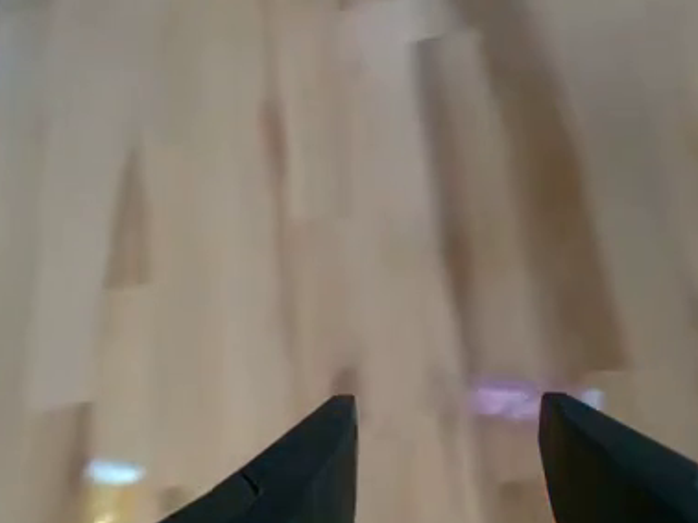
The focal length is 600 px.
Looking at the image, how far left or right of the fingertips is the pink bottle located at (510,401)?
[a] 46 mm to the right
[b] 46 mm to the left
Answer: [a]
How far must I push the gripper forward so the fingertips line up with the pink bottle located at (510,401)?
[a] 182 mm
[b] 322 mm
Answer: [a]
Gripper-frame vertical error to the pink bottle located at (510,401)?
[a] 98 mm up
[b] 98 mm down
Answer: [b]
